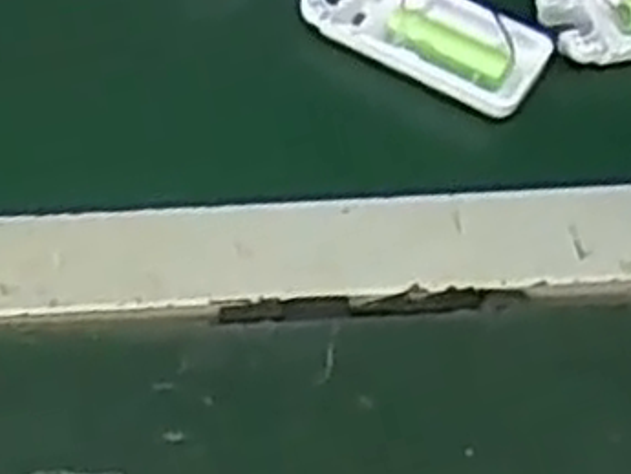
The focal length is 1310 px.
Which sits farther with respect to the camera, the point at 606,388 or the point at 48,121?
the point at 48,121

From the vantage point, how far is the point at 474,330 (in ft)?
1.491

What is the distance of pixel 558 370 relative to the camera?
1.480 feet

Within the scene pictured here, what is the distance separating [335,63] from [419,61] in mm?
46

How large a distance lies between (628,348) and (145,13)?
24.2cm

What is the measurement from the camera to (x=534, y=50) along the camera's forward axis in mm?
521

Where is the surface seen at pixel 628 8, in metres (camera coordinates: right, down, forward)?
(0.125, -0.093, 0.547)

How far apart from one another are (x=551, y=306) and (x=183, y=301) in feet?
0.411

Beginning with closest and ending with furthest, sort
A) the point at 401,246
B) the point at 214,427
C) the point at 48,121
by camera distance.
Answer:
1. the point at 214,427
2. the point at 401,246
3. the point at 48,121

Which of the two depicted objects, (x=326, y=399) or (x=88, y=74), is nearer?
(x=326, y=399)

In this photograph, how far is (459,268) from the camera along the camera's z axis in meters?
0.463

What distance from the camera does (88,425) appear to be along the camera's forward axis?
0.411 metres

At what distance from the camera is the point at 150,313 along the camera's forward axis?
436 millimetres

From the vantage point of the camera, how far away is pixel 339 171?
551 millimetres

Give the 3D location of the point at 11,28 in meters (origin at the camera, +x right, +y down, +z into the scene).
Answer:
(-0.131, -0.090, 0.553)

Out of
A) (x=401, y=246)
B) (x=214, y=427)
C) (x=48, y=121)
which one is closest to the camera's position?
(x=214, y=427)

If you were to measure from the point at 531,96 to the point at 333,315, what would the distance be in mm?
133

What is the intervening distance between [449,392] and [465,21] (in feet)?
0.534

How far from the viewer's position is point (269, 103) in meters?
0.557

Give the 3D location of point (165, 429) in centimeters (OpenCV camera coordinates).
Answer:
(-4.7, 6.0, 41.4)

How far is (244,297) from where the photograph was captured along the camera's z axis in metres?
0.444

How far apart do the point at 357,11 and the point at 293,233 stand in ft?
0.410
